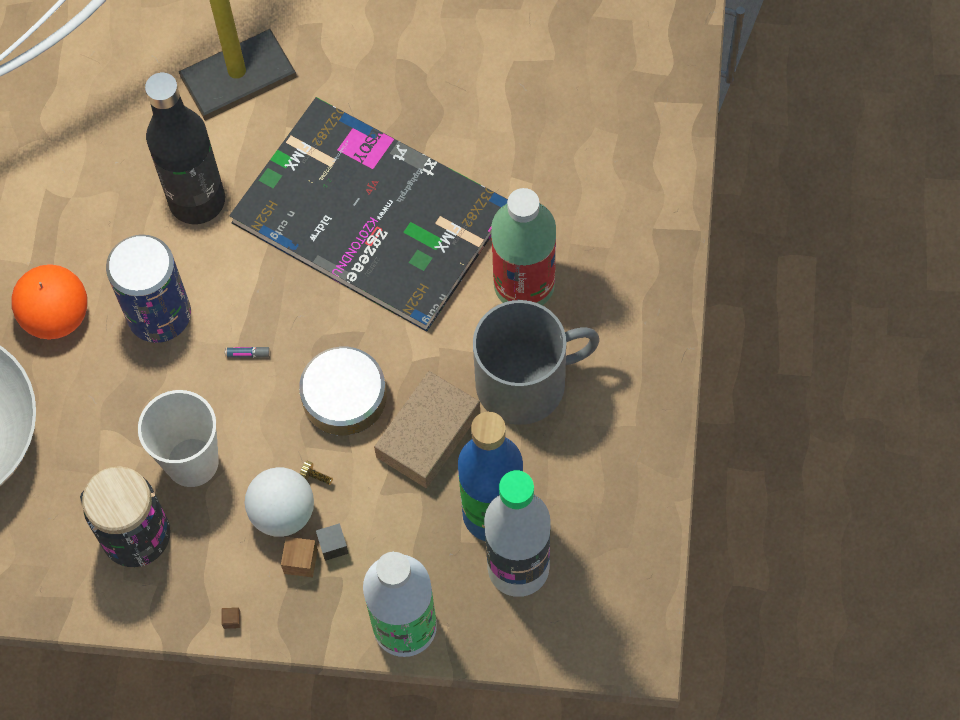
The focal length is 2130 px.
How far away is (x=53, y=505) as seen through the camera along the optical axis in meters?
2.098

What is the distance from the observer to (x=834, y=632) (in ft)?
9.087

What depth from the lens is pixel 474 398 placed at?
82.59 inches

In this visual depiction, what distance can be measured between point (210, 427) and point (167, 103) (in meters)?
0.314

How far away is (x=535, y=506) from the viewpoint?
1901mm

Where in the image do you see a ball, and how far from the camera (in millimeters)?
(279, 502), 2026 millimeters

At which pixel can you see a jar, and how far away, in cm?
(126, 516), 197.3 cm

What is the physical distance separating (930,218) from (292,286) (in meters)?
1.168

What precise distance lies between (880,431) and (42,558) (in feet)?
4.132

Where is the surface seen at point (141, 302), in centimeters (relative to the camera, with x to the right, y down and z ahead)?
(-32.9, -5.6, 206.9)

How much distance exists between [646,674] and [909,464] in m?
0.952

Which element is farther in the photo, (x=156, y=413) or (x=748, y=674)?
(x=748, y=674)

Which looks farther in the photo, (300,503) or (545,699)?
(545,699)

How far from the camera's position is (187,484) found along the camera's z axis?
82.35 inches

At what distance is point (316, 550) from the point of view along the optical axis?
206.5 cm

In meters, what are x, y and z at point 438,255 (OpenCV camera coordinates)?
(-0.042, -0.107, 2.176)

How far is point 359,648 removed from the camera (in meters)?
2.034

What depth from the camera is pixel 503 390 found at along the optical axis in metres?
2.045
